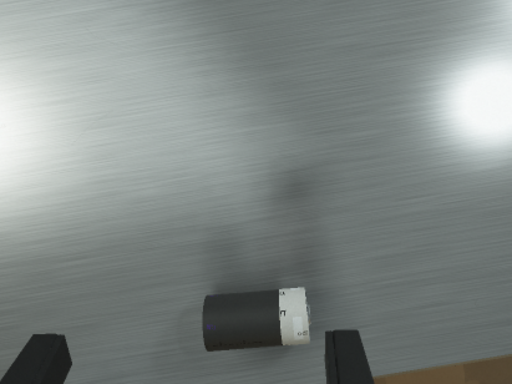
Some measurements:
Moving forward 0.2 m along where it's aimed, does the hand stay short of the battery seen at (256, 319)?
No
